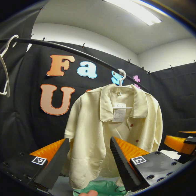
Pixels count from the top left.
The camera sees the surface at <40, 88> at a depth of 0.69 m.
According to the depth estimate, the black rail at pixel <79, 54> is 0.25 m from the camera.
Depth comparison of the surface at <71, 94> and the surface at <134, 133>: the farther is the surface at <71, 94>.
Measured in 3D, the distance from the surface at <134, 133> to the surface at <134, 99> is 0.16 m.
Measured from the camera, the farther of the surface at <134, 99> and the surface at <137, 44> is the surface at <137, 44>.
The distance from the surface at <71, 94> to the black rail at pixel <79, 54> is 0.58 m.
